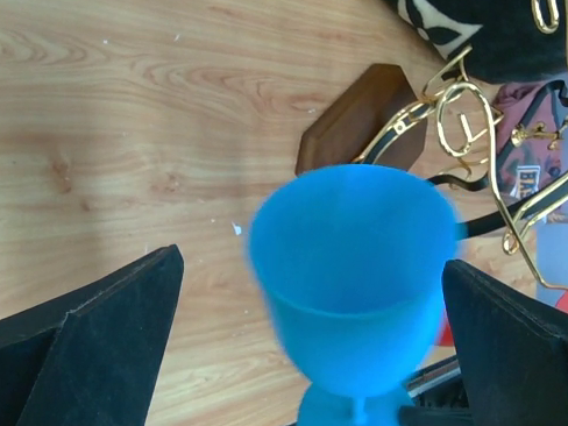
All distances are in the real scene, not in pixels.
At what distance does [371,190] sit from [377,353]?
0.209ft

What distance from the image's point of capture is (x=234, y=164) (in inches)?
18.22

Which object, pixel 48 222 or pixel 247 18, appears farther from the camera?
pixel 247 18

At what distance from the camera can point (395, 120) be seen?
1.790 ft

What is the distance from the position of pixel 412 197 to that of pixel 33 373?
142mm

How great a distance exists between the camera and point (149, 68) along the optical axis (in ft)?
1.343

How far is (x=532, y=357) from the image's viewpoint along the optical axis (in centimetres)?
8.1

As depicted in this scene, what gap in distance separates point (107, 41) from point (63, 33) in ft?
0.111

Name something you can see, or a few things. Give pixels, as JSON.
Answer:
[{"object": "bowl", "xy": [356, 262]}]

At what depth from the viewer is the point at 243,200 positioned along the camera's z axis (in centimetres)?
47.1

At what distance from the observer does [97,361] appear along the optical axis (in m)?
0.093

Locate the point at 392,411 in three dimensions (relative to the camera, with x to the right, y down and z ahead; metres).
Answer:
(0.067, 0.122, 0.278)

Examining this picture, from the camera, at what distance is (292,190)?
18.6 cm

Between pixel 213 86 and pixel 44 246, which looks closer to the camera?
pixel 44 246

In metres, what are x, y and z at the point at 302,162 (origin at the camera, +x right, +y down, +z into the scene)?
(0.021, -0.056, 0.503)

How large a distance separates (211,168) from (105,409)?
0.363m

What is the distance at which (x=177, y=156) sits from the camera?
1.407 feet

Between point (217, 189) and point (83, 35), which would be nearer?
point (83, 35)
